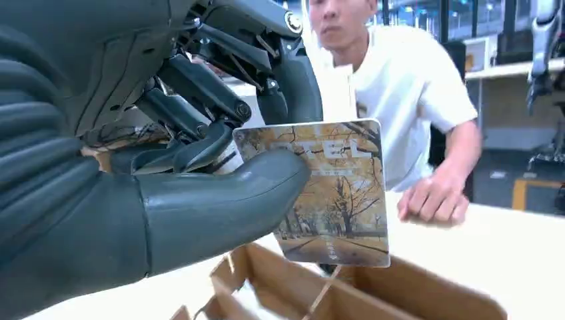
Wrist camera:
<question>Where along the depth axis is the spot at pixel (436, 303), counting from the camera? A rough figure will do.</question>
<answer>Around 7 inches.</answer>
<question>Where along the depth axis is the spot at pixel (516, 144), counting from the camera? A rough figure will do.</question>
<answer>Around 102 inches.</answer>
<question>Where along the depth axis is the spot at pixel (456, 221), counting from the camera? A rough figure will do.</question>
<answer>Around 18 inches.</answer>
